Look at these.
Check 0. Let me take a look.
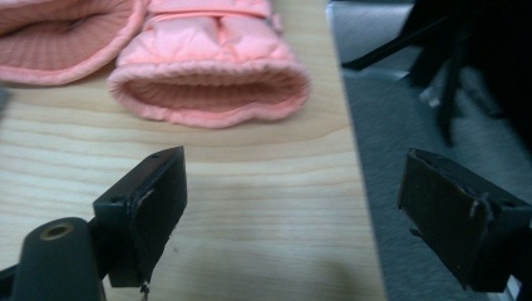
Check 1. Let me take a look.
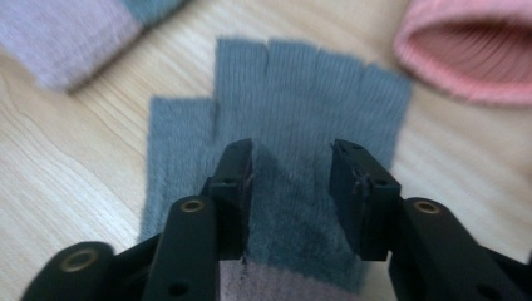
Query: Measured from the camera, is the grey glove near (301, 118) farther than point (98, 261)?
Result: yep
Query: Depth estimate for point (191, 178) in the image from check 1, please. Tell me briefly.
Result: Looks like 101 millimeters.
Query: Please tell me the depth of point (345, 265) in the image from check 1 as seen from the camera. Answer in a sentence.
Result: Point (345, 265) in the image from check 1 sits about 93 millimeters away.
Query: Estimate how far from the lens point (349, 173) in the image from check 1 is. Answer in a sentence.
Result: The camera is 81 millimeters from point (349, 173) in the image from check 1.
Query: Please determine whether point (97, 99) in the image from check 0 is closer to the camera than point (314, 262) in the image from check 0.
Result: nope
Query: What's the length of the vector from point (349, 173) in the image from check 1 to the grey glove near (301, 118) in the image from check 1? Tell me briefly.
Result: Best guess: 33 millimeters.
